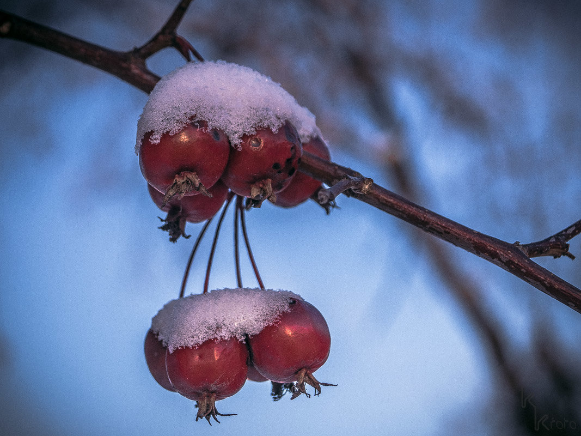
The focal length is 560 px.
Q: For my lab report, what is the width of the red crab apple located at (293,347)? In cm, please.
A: Somewhere near 1.5 centimeters.
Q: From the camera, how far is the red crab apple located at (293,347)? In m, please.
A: Approximately 0.098 meters.
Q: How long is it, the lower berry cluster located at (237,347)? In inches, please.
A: Maybe 1.3 inches.
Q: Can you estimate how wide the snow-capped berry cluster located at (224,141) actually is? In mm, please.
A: 32 millimeters or so.
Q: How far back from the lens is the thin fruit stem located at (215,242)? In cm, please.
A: The thin fruit stem located at (215,242) sits about 12.2 centimeters away.
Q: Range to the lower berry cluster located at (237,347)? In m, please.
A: That's 0.100 meters.
